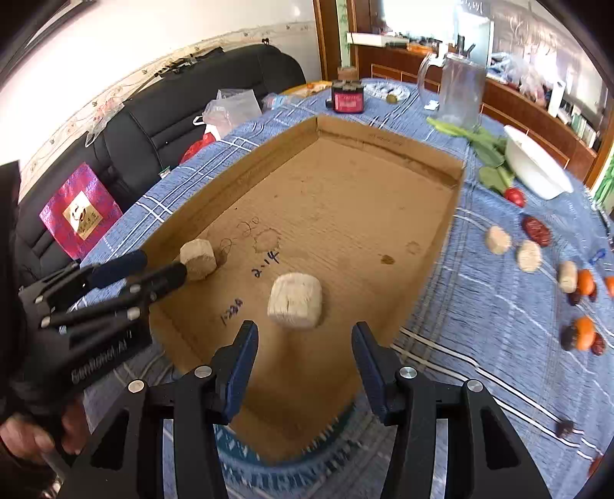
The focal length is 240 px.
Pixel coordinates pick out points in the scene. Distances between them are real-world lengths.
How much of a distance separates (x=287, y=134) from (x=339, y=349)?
0.808 ft

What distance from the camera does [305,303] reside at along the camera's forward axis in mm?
142

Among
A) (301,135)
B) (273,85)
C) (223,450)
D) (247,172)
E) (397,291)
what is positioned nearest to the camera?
(223,450)

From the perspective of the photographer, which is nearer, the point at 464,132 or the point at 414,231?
the point at 414,231

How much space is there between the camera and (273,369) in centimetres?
14.9

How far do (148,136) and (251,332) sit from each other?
106.0 cm

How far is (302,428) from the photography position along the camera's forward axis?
4.96 inches

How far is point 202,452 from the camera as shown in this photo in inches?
1.61

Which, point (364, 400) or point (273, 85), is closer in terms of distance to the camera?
point (364, 400)

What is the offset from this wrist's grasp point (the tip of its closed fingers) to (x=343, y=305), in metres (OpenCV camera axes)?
(0.028, -0.007, 0.039)

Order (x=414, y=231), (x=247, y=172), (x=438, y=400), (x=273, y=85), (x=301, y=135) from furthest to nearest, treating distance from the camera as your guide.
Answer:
1. (x=273, y=85)
2. (x=301, y=135)
3. (x=247, y=172)
4. (x=414, y=231)
5. (x=438, y=400)

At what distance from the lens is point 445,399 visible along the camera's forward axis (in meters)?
0.062

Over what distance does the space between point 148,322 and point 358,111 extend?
42.5cm

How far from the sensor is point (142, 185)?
798 mm

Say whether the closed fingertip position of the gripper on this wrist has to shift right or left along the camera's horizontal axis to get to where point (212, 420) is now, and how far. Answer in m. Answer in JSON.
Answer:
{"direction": "left", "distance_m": 0.032}

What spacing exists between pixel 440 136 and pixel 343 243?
11.15 inches

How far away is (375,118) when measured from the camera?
0.333 metres

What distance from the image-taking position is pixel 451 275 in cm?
17.2

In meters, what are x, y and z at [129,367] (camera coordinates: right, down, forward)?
(-0.153, 0.091, 0.150)

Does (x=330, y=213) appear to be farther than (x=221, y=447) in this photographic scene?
Yes

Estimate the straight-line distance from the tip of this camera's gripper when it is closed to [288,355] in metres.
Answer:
0.037

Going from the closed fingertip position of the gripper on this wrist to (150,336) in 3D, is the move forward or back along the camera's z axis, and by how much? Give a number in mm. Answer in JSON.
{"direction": "back", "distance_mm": 37}

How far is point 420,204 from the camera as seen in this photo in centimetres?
21.5

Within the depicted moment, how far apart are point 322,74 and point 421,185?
1.395 m

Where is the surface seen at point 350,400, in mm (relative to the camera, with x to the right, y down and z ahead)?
(24, 69, 104)

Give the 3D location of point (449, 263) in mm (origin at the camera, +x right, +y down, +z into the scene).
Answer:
(128, -1, 178)

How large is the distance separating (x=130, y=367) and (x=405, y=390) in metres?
0.210
